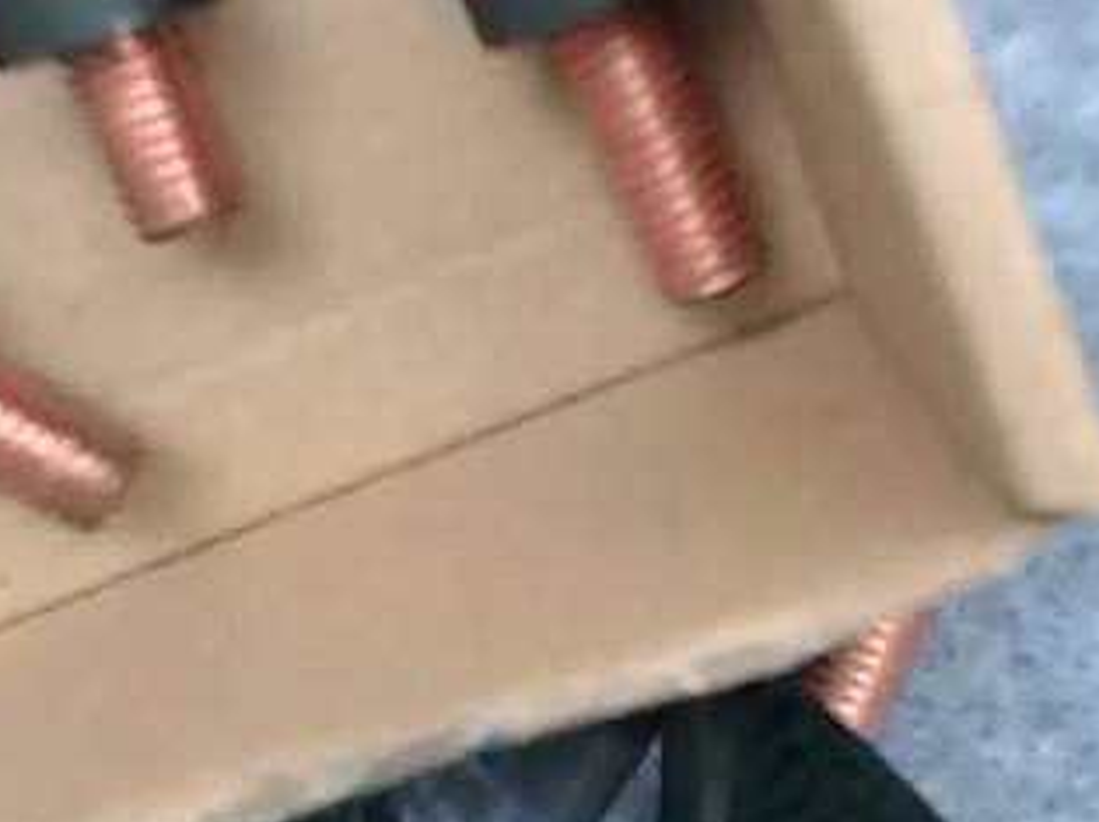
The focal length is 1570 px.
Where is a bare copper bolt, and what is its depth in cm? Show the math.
Pixel: (624, 64)
Opposite edges: (604, 15), (727, 293)
Size in pixels = √((727 − 604)² + (293 − 15)²) = 304 px
Real size ≈ 2.0 cm
Distance from the camera = focal length × real size / size in pixels = 1570 × 2.0 / 304 = 10.3 cm
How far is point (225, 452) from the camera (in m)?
0.12
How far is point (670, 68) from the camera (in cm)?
10.4
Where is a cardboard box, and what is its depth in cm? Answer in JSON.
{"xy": [477, 494], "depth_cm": 11.0}
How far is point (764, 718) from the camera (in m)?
0.11
